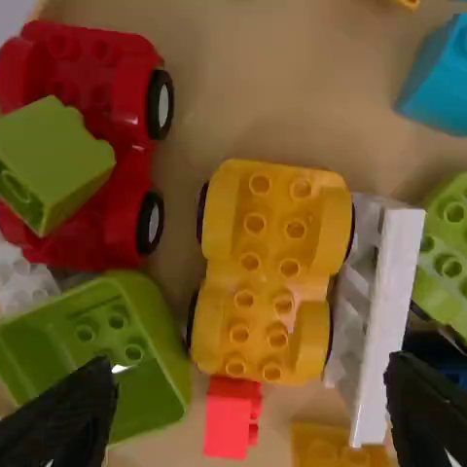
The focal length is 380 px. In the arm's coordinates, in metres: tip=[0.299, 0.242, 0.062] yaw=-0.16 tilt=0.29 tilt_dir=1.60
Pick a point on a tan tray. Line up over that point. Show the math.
Tan tray: pixel (290, 82)
Spot straight below the gripper: (259, 299)
Offset right in the picture: about 0.012 m
Offset up in the picture: about 0.087 m
Picture right, in the arm's axes = (cos(yaw), sin(yaw)) = (cos(-0.16), sin(-0.16)) = (0.987, -0.159)
Picture up, in the arm's axes = (-sin(yaw), cos(yaw)) = (0.159, 0.987)
Move = offset right * picture right + offset up * picture up = 0.012 * (0.987, -0.159) + 0.087 * (0.159, 0.987) = (0.026, 0.084) m
New position = tip + move = (0.299, 0.242) + (0.026, 0.084) = (0.325, 0.326) m
Distance to move = sqrt(0.026^2 + 0.084^2) = 0.088 m
Lined up already (within 0.02 m)? 0.088 >= 0.02, so no
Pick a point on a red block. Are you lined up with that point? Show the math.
Red block: pixel (233, 399)
Spot straight below the gripper: (259, 299)
Offset right in the picture: about -0.012 m
Offset up in the picture: about -0.045 m
Picture right, in the arm's axes = (cos(yaw), sin(yaw)) = (cos(-0.16), sin(-0.16)) = (0.987, -0.159)
Picture up, in the arm's axes = (-sin(yaw), cos(yaw)) = (0.159, 0.987)
Move = offset right * picture right + offset up * picture up = -0.012 * (0.987, -0.159) + (-0.045) * (0.159, 0.987) = (-0.019, -0.043) m
New position = tip + move = (0.299, 0.242) + (-0.019, -0.043) = (0.280, 0.199) m
Distance to move = sqrt((-0.019)^2 + (-0.043)^2) = 0.047 m
Lined up (within 0.02 m)? 0.047 >= 0.02, so no
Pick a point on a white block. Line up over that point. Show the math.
White block: pixel (372, 297)
Spot straight below the gripper: (259, 299)
Offset right in the picture: about 0.041 m
Offset up in the picture: about 0.004 m
Picture right, in the arm's axes = (cos(yaw), sin(yaw)) = (cos(-0.16), sin(-0.16)) = (0.987, -0.159)
Picture up, in the arm's axes = (-sin(yaw), cos(yaw)) = (0.159, 0.987)
Move = offset right * picture right + offset up * picture up = 0.041 * (0.987, -0.159) + 0.004 * (0.159, 0.987) = (0.041, -0.003) m
New position = tip + move = (0.299, 0.242) + (0.041, -0.003) = (0.340, 0.239) m
Distance to move = sqrt(0.041^2 + (-0.003)^2) = 0.041 m
Lined up already (within 0.02 m)? 0.041 >= 0.02, so no
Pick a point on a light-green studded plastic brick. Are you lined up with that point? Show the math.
Light-green studded plastic brick: pixel (43, 162)
Spot straight below the gripper: (259, 299)
Offset right in the picture: about -0.069 m
Offset up in the picture: about 0.054 m
Picture right, in the arm's axes = (cos(yaw), sin(yaw)) = (cos(-0.16), sin(-0.16)) = (0.987, -0.159)
Picture up, in the arm's axes = (-sin(yaw), cos(yaw)) = (0.159, 0.987)
Move = offset right * picture right + offset up * picture up = -0.069 * (0.987, -0.159) + 0.054 * (0.159, 0.987) = (-0.060, 0.064) m
New position = tip + move = (0.299, 0.242) + (-0.060, 0.064) = (0.239, 0.306) m
Distance to move = sqrt((-0.060)^2 + 0.064^2) = 0.088 m
Lined up (within 0.02 m)? 0.088 >= 0.02, so no
